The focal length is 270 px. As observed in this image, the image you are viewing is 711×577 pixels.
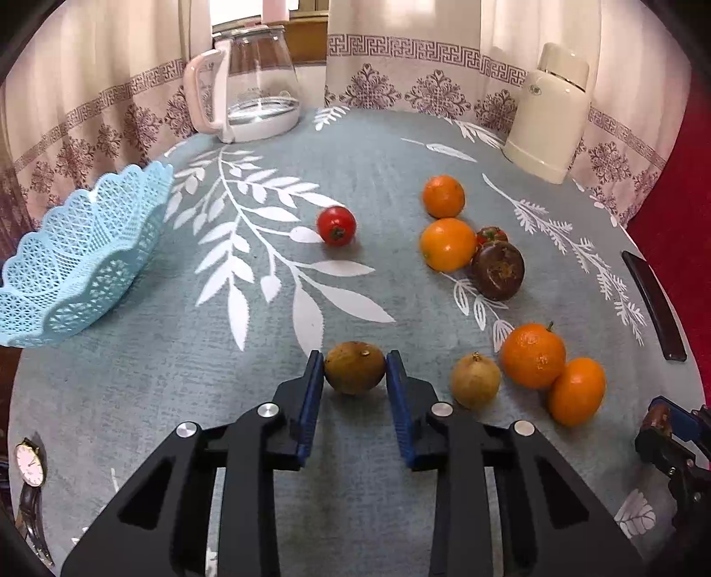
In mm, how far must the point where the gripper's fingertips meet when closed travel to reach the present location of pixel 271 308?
63

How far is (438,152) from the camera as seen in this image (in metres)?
0.329

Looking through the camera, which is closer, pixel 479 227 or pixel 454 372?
pixel 454 372

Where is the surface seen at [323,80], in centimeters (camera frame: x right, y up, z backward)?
(-6.4, 46.7, -47.4)

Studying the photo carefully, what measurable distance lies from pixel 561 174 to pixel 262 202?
0.463 m

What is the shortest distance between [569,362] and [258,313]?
0.189m

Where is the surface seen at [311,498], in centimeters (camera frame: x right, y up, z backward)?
(-1.8, -9.1, -9.4)

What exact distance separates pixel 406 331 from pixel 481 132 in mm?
490

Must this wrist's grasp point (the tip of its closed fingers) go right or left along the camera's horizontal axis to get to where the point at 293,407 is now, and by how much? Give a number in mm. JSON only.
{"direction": "left", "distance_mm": 19}

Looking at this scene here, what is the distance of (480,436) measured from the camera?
6.6 cm

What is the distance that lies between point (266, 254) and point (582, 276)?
286 mm

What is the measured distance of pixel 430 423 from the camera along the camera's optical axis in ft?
0.244

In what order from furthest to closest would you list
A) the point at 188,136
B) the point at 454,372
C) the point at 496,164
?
1. the point at 188,136
2. the point at 496,164
3. the point at 454,372

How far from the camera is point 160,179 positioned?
0.612 ft

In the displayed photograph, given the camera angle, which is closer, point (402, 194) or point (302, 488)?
point (302, 488)

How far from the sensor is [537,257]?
0.679 ft

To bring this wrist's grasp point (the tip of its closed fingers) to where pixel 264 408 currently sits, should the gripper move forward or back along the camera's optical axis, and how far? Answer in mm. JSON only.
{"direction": "back", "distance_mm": 51}

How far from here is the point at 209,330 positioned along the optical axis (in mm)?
148

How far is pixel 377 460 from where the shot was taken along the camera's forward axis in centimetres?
10.7

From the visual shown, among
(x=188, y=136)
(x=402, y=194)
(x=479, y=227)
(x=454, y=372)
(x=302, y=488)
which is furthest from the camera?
(x=188, y=136)

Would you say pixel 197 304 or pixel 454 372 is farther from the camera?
pixel 197 304

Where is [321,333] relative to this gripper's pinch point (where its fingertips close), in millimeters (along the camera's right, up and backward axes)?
(-17, 11, -22)

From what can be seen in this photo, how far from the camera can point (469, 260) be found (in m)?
0.178

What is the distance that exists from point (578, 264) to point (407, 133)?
30.8 cm

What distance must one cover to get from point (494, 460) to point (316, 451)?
3.09 inches

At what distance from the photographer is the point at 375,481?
3.96 inches

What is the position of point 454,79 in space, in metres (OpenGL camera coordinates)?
(0.219, 0.456, -0.428)
